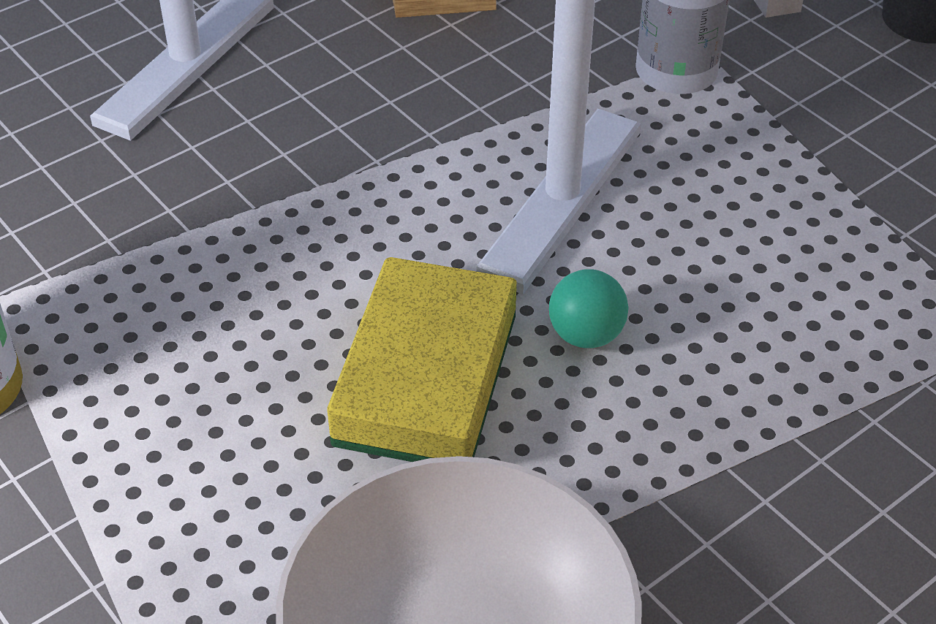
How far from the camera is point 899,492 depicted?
75.0 cm

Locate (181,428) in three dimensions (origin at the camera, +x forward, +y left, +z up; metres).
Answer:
(0.775, 0.149, -0.061)

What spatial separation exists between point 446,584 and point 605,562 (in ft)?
0.254

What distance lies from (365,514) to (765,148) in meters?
0.378

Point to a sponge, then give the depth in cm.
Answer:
(423, 362), 76.7 cm

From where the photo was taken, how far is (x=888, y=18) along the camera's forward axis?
3.322 ft

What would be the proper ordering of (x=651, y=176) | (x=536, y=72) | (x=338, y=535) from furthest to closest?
(x=536, y=72), (x=651, y=176), (x=338, y=535)

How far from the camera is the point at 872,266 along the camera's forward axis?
85.8cm

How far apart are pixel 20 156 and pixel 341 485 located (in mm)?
330

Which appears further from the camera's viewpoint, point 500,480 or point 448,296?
point 448,296

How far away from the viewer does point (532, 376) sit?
800 millimetres

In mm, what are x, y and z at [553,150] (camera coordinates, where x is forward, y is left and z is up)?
(853, -49, 93)

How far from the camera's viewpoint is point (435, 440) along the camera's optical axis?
0.742 m

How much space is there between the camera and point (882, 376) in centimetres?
80.1

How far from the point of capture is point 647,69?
3.164 ft

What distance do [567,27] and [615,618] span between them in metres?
0.312

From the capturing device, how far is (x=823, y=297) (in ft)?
2.759

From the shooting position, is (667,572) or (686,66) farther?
(686,66)
